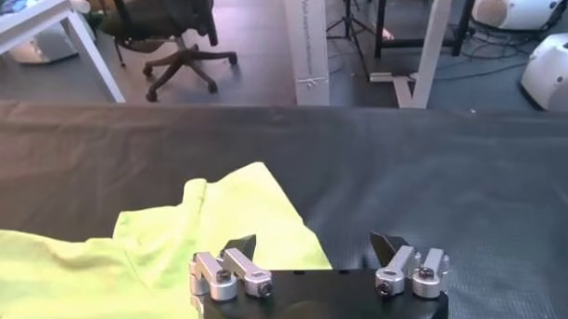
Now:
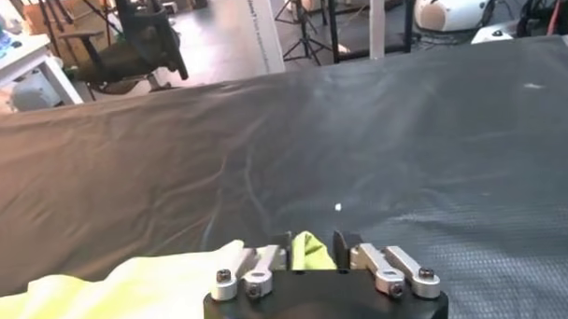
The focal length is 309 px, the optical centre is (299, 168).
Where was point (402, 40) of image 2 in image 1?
[453, 34]
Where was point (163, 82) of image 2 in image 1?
[191, 44]
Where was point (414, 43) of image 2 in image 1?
[465, 38]
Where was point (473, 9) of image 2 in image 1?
[541, 9]
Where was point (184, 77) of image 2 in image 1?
[213, 43]
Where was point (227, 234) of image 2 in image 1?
out of view
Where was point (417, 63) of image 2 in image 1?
[533, 135]
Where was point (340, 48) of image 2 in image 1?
[384, 34]
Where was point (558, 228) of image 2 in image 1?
out of view
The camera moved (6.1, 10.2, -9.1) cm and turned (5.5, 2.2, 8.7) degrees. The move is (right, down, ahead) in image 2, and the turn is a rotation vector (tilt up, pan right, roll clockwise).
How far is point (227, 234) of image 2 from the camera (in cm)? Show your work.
Match in image 1: out of view, so can't triangulate
Estimated depth: about 25.1 cm
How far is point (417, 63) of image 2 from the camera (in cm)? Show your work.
Match in image 1: (533, 135)
Lens distortion: small
Without the rotation = (533, 135) rotated by (-5.5, -2.2, -8.7) degrees = (507, 132)
Shift in x = 507 - 417 = 90 px
Pixels from centre = 507 - 299 = 208 px
Depth = (focal length * move right - pixels from centre * move ahead) / shift = (309 * 6.1 - 208 * (-9.1)) / 90 = (1884.9 - (-1892.8)) / 90 = 3777.7 / 90 = 42.0 cm
